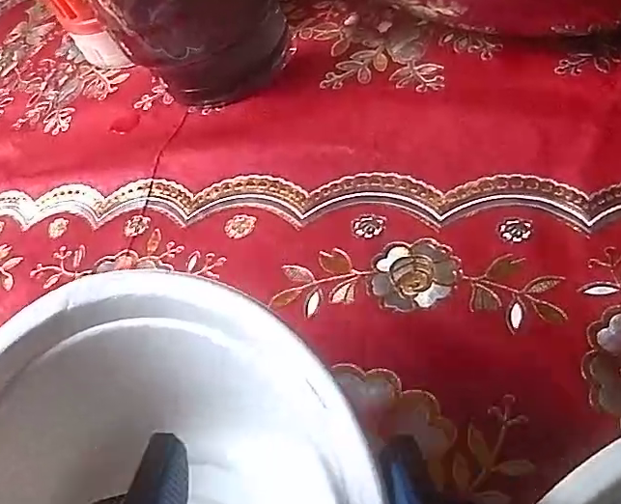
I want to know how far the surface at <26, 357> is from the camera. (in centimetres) About 14.8 centimetres.
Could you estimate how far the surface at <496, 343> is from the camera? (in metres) About 0.172 metres.
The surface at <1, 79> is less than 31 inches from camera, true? Yes.
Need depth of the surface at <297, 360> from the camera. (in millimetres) About 118 millimetres.
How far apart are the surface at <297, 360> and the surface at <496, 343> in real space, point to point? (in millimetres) About 80 millimetres.
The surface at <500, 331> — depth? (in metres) About 0.174 metres.
